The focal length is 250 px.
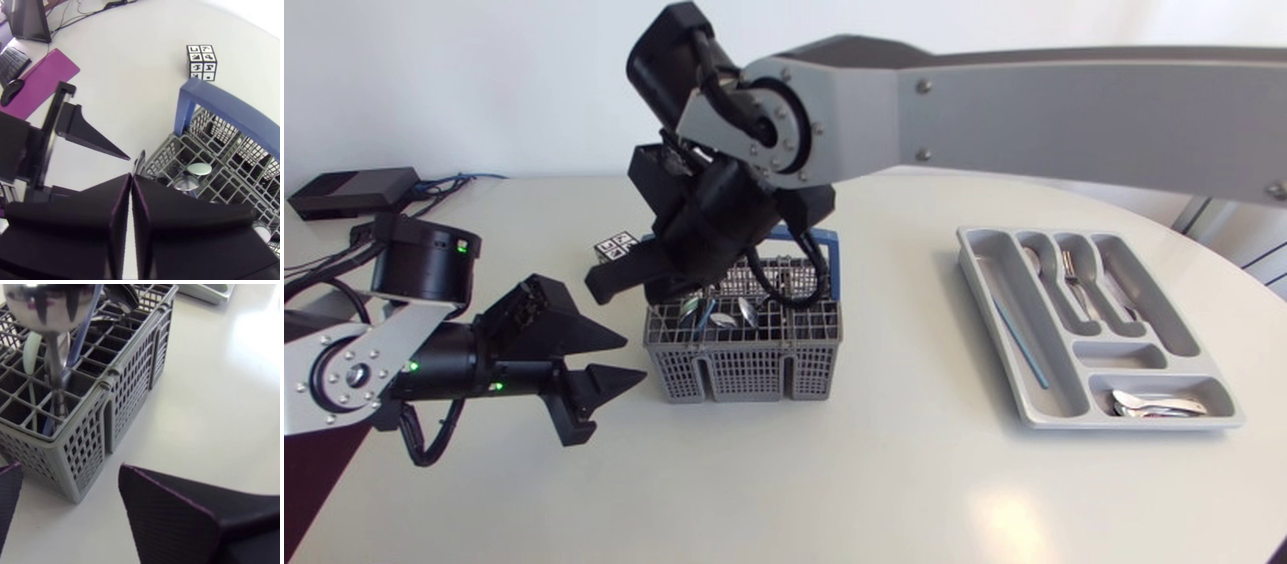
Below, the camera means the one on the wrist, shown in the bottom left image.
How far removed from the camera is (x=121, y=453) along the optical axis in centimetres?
25.1

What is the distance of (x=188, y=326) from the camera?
1.288 feet

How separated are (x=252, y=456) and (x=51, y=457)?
0.729 ft

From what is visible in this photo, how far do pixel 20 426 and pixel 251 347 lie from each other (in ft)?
1.259

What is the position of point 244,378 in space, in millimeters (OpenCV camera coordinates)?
(155, -62, 333)

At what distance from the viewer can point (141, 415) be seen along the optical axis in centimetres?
28.0

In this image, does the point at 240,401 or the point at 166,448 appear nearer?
the point at 166,448

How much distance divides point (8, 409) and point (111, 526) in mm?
137

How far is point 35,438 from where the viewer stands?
0.418 feet

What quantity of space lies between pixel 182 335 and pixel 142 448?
214 millimetres

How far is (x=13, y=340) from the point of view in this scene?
0.174 meters

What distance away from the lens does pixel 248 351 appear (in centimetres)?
37.3

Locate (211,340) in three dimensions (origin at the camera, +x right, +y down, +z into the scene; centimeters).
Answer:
(12.3, -13.1, 37.7)

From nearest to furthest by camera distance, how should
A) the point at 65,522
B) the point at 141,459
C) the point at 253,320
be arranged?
the point at 65,522
the point at 141,459
the point at 253,320

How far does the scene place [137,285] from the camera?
219 millimetres

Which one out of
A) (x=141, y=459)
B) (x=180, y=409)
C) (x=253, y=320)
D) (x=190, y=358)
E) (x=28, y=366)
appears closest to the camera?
(x=28, y=366)

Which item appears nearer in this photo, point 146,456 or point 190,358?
point 146,456

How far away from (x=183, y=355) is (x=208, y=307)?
180 millimetres

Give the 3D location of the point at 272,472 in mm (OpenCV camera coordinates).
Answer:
(157, 55, 253)

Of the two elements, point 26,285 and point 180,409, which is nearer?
point 26,285

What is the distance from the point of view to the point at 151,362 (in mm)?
238

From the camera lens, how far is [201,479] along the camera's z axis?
242mm

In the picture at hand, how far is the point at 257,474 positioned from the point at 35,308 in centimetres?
26.0
